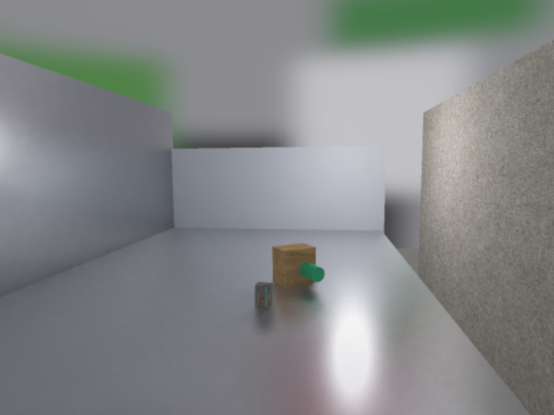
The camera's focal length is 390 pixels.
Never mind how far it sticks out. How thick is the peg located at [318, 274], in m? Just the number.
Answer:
0.04
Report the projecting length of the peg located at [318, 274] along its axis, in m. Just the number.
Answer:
0.06
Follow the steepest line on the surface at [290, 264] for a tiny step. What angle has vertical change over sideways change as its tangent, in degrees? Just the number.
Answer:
90
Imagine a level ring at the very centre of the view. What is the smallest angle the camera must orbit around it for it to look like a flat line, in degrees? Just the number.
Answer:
6
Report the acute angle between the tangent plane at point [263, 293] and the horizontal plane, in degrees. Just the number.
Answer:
90
